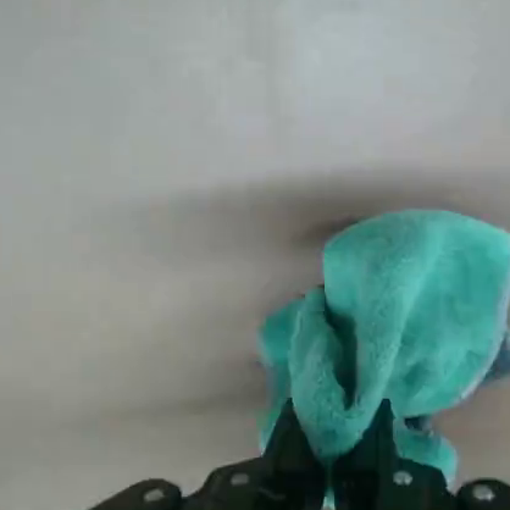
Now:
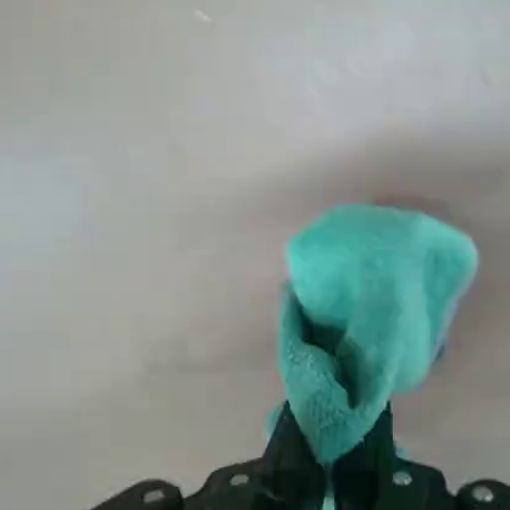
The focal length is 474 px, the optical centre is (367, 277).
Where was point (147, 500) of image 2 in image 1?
on the gripper
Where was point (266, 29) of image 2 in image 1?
out of view
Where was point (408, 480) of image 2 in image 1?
on the gripper
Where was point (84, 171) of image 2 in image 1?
out of view
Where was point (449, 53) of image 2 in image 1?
out of view
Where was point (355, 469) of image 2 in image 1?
on the gripper
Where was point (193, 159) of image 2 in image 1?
out of view
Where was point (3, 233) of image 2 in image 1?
out of view
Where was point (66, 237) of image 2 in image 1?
out of view
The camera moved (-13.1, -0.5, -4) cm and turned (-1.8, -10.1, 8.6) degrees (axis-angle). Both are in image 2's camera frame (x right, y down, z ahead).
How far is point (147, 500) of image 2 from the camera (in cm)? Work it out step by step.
Match in image 1: it moves with the camera, so can't triangulate
Depth by eye ~ 9.4 cm
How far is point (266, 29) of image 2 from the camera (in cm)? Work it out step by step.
Match in image 1: out of view, so can't triangulate
Depth by eye ~ 22.4 cm
